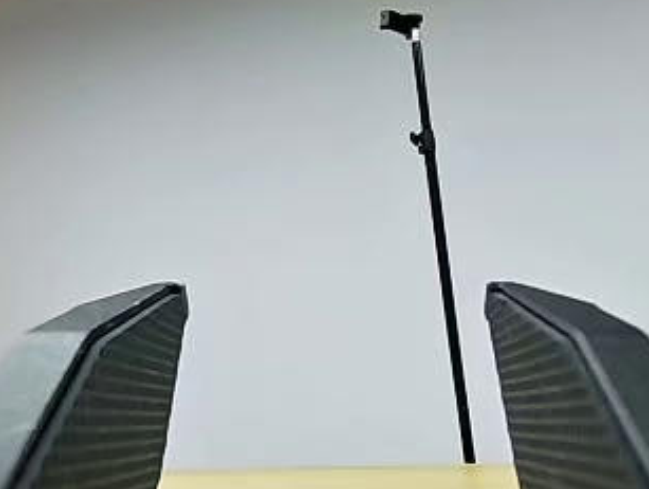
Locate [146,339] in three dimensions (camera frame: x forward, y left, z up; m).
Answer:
(0.084, 0.023, -0.012)

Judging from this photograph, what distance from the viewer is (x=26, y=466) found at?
59 mm

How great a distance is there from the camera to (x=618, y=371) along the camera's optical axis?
0.07 meters

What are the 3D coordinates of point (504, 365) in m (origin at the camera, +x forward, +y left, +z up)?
(0.093, -0.027, -0.018)

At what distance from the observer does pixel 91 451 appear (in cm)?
6.9

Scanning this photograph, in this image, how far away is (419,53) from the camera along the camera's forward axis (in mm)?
916

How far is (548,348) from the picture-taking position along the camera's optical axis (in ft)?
0.24

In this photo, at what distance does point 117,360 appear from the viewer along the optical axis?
0.246ft

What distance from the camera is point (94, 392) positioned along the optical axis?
0.07 m

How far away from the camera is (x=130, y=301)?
84 millimetres

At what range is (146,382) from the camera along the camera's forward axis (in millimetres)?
84
